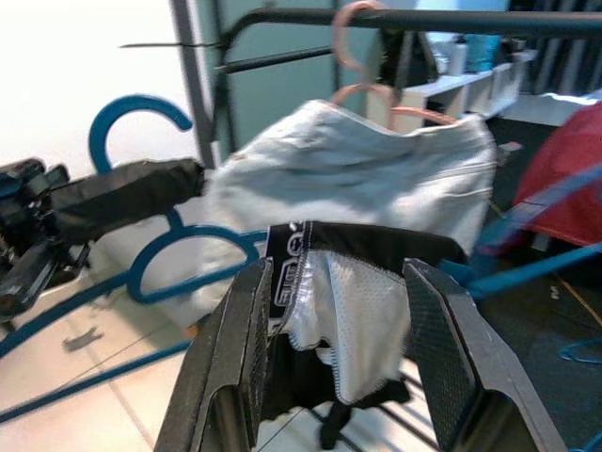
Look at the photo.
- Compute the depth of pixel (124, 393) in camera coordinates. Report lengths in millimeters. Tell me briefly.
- Roughly 925 mm.
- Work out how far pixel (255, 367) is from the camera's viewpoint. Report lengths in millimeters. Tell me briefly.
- Somewhere near 76 mm.
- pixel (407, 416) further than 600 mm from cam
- yes
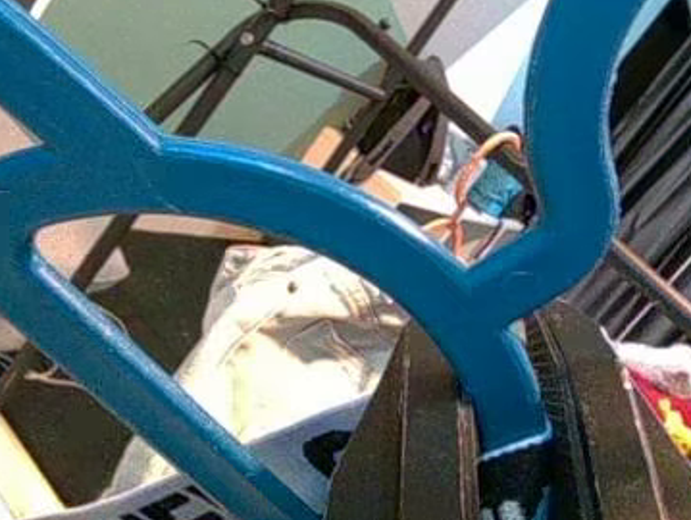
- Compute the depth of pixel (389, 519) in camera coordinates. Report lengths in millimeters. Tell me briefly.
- Roughly 70 mm.
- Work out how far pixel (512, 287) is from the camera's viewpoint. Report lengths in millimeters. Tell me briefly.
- Somewhere near 73 mm.
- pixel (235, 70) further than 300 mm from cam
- yes
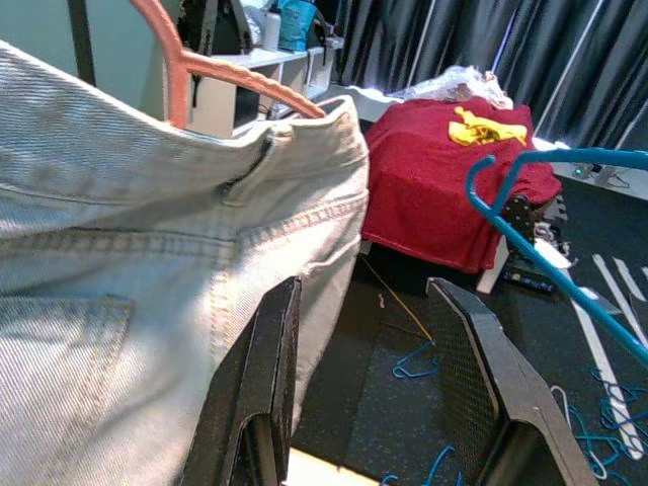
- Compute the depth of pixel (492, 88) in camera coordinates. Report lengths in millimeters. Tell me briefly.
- Roughly 1405 mm.
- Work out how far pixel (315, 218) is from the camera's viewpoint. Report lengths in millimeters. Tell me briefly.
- Somewhere near 236 mm.
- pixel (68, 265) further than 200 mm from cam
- no
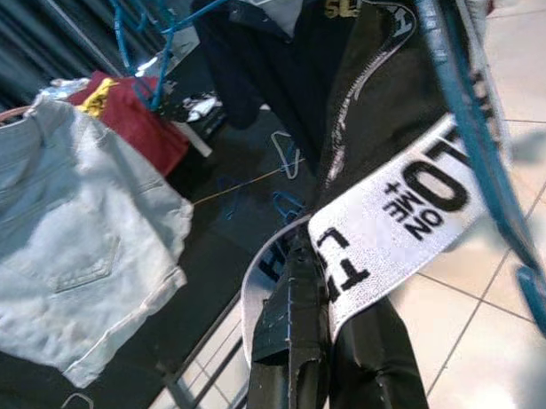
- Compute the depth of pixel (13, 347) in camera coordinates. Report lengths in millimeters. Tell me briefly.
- Roughly 398 mm.
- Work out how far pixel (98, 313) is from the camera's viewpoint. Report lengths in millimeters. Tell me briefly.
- Somewhere near 431 mm.
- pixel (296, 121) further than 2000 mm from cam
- no
